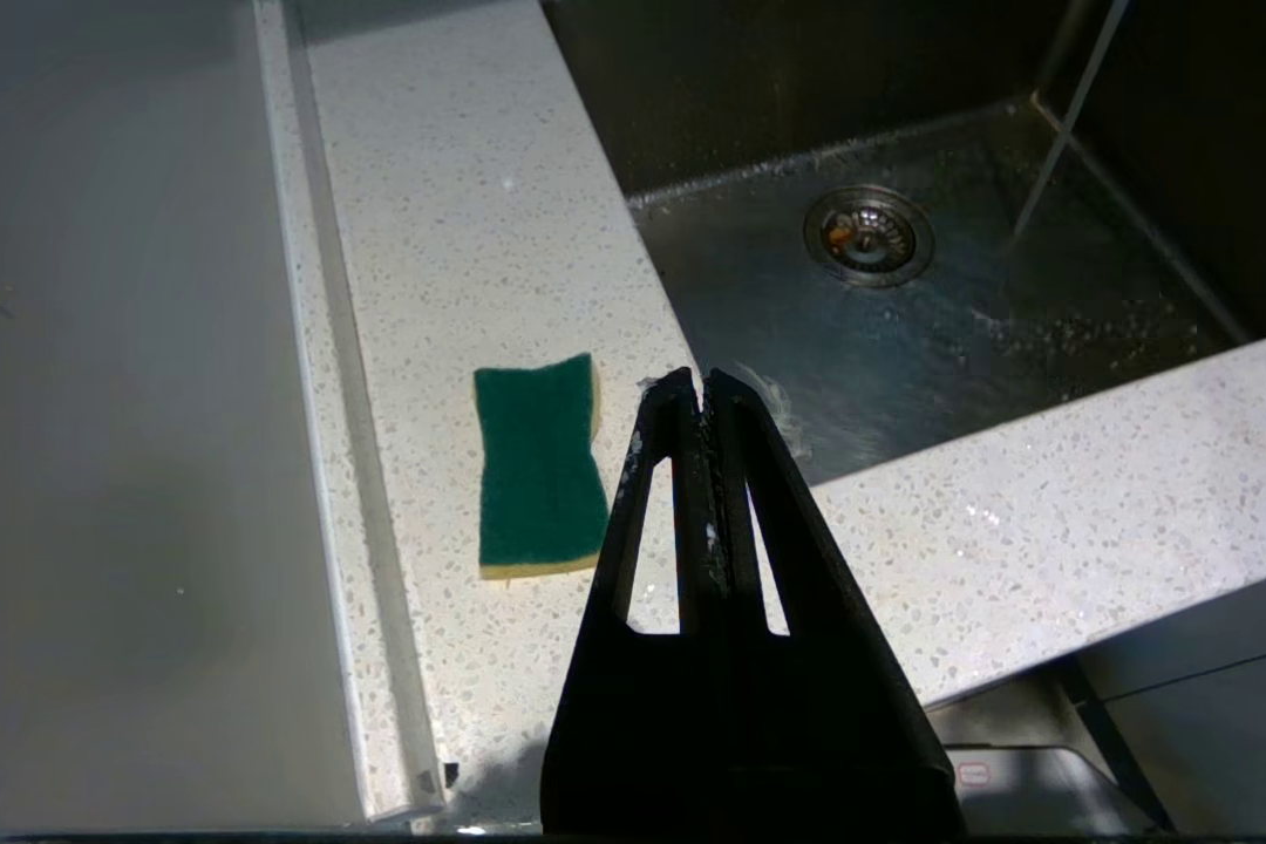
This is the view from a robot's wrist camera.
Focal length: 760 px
> Width of the round drain at pixel x=871, y=244 please. (in cm) A rough figure will do.
Side to side, the width of the round drain at pixel x=871, y=244 is about 12 centimetres.
> I'm wondering whether the green sponge at pixel x=543, y=502 is less wide than 9 centimetres. Answer yes or no.
Yes
> What's the camera's distance to the round drain at pixel x=871, y=244? (in cm) A rough figure will do.
In this image, the depth of the round drain at pixel x=871, y=244 is roughly 70 centimetres.
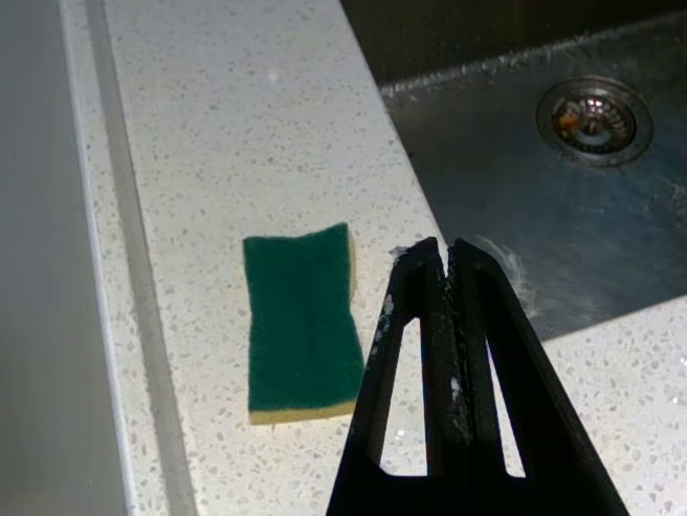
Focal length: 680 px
> What's the camera's distance to the green sponge at pixel x=305, y=361? (in cm) A rough figure will do.
In this image, the depth of the green sponge at pixel x=305, y=361 is roughly 33 centimetres.
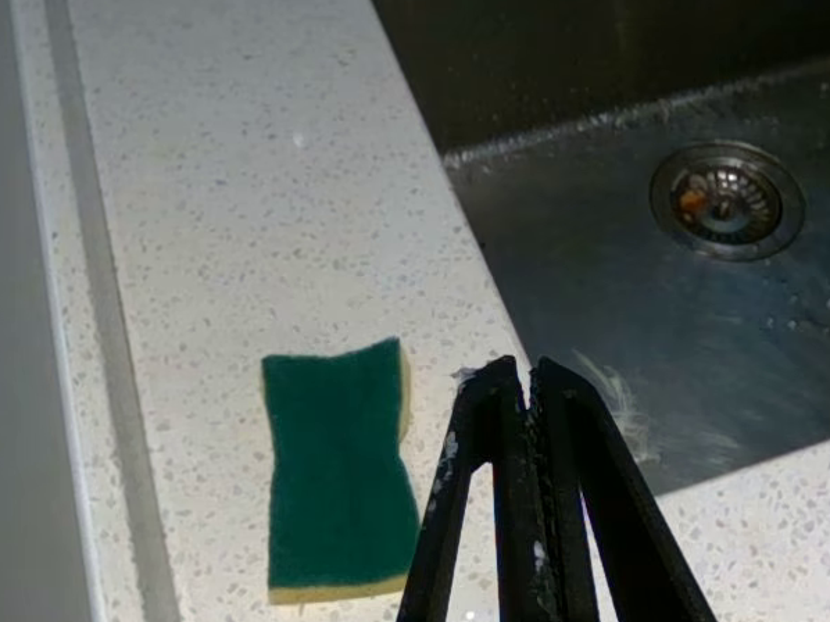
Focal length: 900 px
> What's the camera's distance to the round drain at pixel x=729, y=203? (in cm) A rough figure will do.
In this image, the depth of the round drain at pixel x=729, y=203 is roughly 70 centimetres.
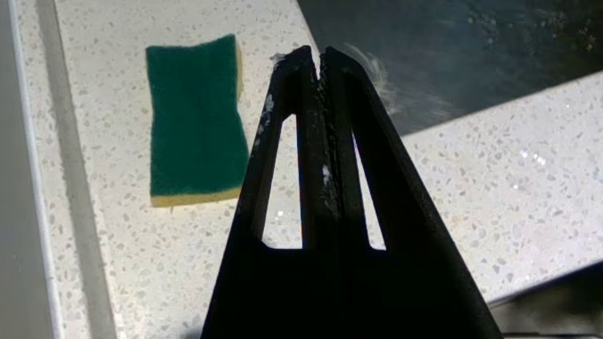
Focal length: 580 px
> What's the camera's distance to the green sponge at pixel x=198, y=166? (in cm) A rough figure will do.
In this image, the depth of the green sponge at pixel x=198, y=166 is roughly 32 centimetres.
